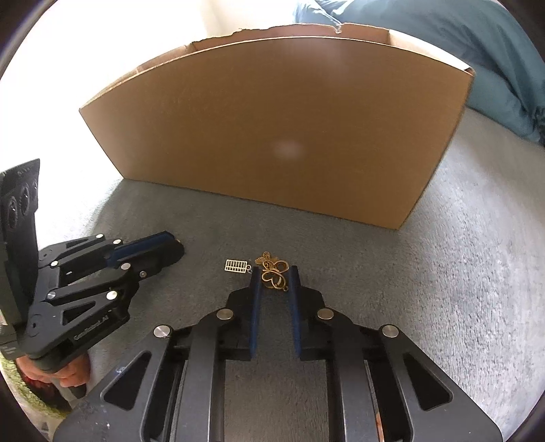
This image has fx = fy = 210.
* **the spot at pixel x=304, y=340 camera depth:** 2.6in.
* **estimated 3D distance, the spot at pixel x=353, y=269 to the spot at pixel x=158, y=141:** 5.8in.
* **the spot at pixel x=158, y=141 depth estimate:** 4.7in.
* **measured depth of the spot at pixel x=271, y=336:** 3.8in.
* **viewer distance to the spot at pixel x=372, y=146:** 3.0in.
